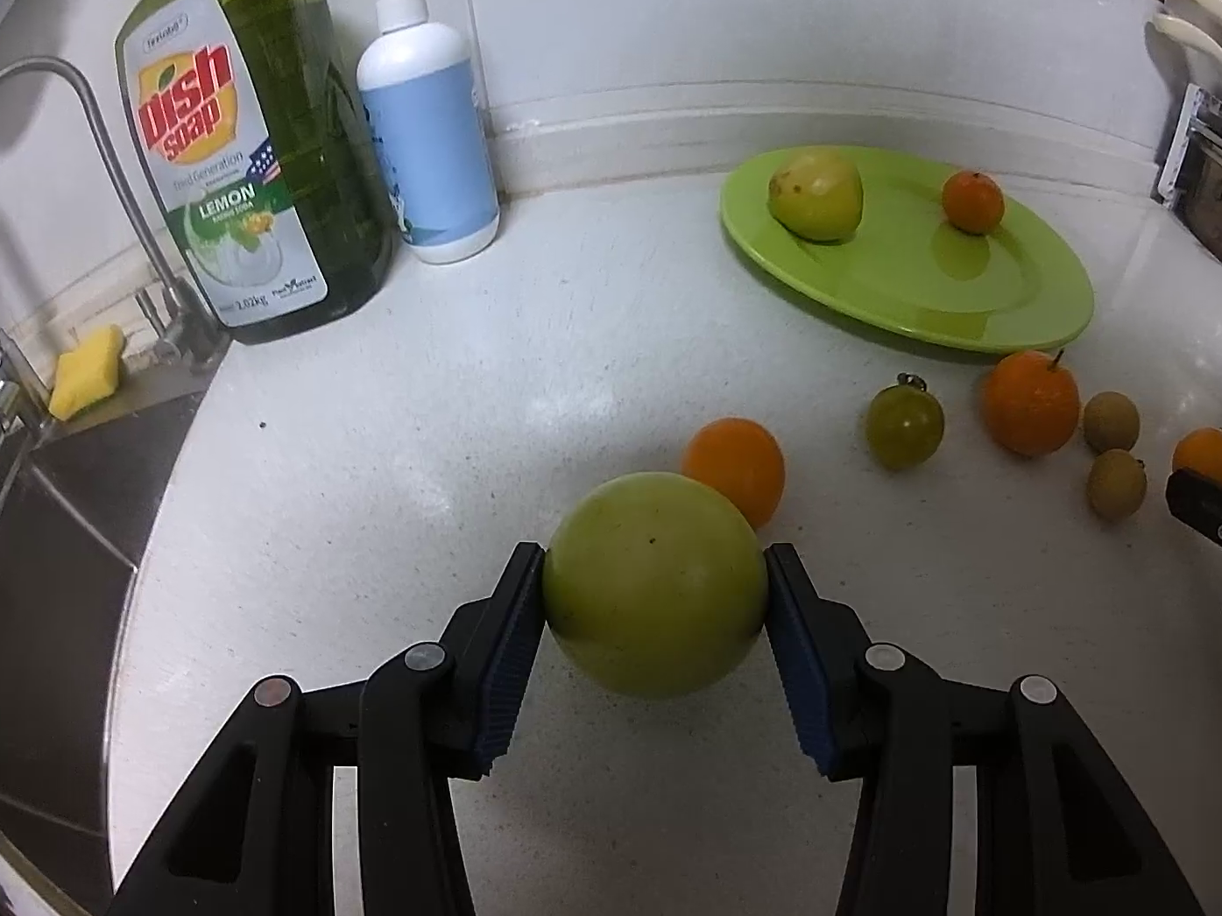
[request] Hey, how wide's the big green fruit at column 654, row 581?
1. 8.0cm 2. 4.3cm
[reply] 2.
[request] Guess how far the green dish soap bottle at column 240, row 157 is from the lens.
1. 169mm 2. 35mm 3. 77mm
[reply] 1.
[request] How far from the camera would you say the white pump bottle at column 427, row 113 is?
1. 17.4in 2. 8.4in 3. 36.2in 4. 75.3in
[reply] 2.
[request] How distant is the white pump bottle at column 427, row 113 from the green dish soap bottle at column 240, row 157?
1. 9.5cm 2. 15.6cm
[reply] 1.
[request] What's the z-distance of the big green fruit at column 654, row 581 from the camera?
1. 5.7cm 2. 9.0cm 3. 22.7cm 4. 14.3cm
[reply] 2.
